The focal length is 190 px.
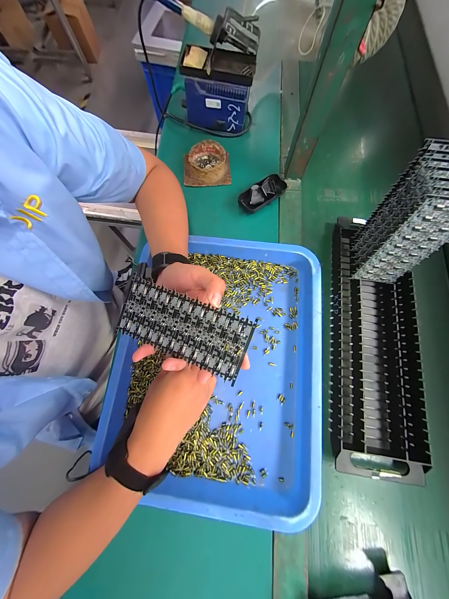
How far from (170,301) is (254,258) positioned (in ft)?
0.715

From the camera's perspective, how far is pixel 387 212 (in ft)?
1.012

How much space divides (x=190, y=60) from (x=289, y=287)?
1.701 feet

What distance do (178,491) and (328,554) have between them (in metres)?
0.245

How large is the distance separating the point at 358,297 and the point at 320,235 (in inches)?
6.29

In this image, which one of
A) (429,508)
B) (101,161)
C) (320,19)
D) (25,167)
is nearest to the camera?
(25,167)

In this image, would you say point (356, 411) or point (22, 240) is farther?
point (356, 411)

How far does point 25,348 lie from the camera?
0.267m

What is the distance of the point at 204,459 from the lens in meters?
0.310

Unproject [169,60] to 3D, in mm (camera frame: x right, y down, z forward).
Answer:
(-295, -1285, 1026)

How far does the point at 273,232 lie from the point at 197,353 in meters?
0.327

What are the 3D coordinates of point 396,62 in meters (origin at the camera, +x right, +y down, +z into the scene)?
(0.488, -0.671, 0.540)

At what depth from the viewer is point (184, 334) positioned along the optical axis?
0.232 metres

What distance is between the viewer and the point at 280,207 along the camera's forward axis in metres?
0.440

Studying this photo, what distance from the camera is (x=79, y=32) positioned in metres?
1.348

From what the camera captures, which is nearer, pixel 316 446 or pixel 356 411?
pixel 316 446

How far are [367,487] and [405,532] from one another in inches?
2.79

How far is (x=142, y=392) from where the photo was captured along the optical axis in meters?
0.337

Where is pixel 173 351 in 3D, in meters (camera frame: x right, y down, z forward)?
(-0.063, 0.064, 0.235)

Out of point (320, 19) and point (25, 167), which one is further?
point (320, 19)

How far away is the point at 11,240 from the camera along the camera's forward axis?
0.657ft

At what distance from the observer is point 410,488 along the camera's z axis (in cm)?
30.6

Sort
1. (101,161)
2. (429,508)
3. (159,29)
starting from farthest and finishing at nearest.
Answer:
(159,29) → (429,508) → (101,161)
